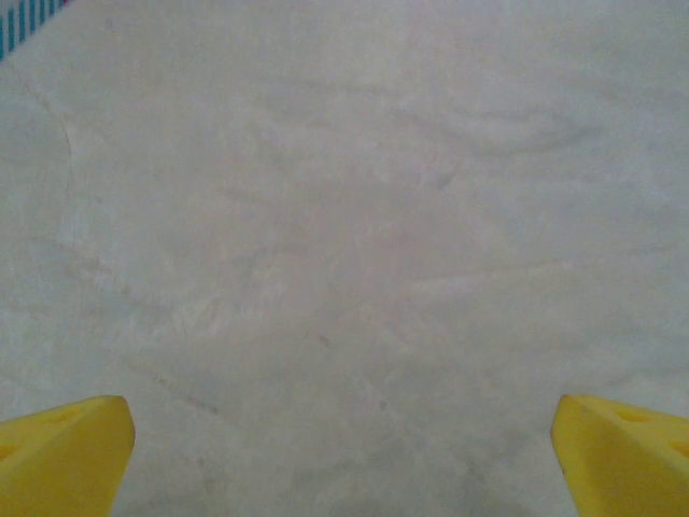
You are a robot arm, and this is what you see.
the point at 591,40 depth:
239 millimeters.
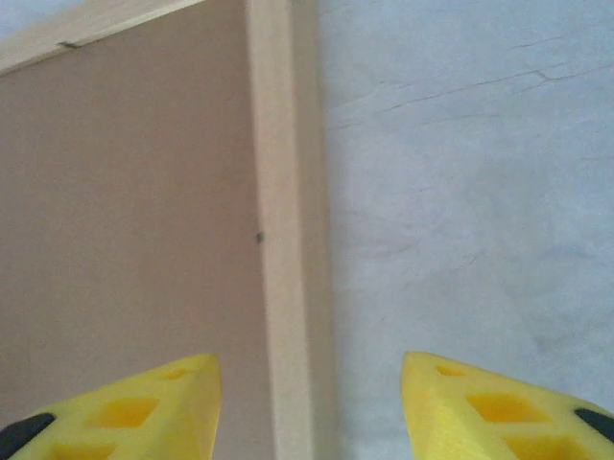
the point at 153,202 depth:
211 millimeters.
